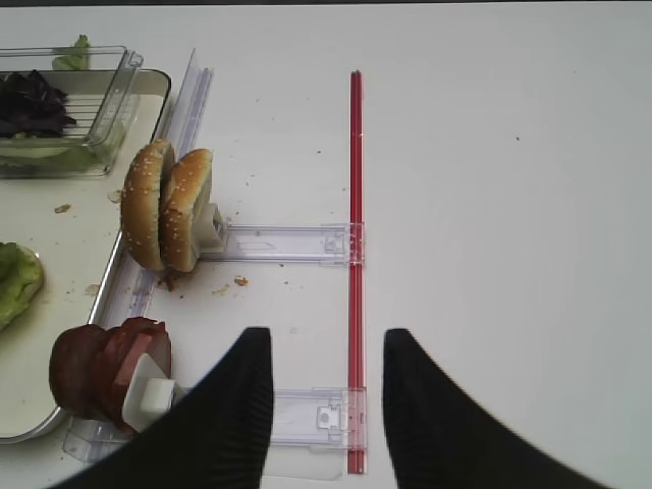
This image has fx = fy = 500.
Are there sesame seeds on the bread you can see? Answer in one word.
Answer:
Yes
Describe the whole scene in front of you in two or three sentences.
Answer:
A white tabletop holds a long red strip and clear plastic rails, with two sesame-topped bun pieces and some reddish-brown rounded items held on the left side. Further left are a metal-rimmed tray with green leaves and a clear container holding dark purple leaves. My two dark gripper fingers reach in from the bottom of the view.
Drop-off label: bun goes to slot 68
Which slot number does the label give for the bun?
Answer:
The label gives slot 68 for the bun.
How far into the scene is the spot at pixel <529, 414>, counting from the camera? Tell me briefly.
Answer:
Depth: 12.6 inches.
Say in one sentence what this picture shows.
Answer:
It shows a robot gripper's dark fingers over a white table with bun pieces, leafy greens, clear plastic rails and a long red strip.
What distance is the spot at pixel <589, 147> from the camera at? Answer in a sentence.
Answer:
The camera is 18.1 inches from the spot at pixel <589, 147>.
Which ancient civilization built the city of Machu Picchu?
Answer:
The Inca
